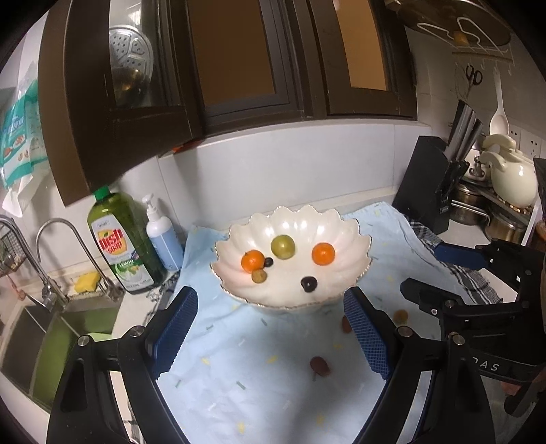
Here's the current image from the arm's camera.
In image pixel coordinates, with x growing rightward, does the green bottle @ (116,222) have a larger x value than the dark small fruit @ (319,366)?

no

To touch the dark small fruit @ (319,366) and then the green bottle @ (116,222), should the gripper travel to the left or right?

left

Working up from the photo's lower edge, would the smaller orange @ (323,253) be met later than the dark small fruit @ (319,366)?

yes

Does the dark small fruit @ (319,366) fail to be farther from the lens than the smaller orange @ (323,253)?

yes

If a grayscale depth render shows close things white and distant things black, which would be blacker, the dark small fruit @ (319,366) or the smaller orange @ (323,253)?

the smaller orange

